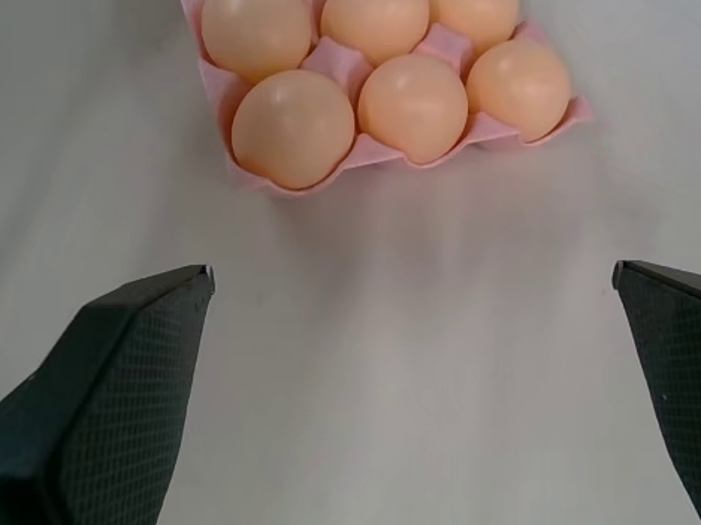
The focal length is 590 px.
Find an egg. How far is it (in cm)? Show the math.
Location: (295, 123)
Edges: (243, 101), (346, 153)
Apparent size = sqrt((346 - 243)**2 + (153 - 101)**2) = 115 px
Real size ~ 3.6 cm
Depth = focal length * real size / apparent size = 590 * 3.6 / 115 = 18.5 cm
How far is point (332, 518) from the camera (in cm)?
14.7
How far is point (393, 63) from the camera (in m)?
0.199
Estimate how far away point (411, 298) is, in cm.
19.4
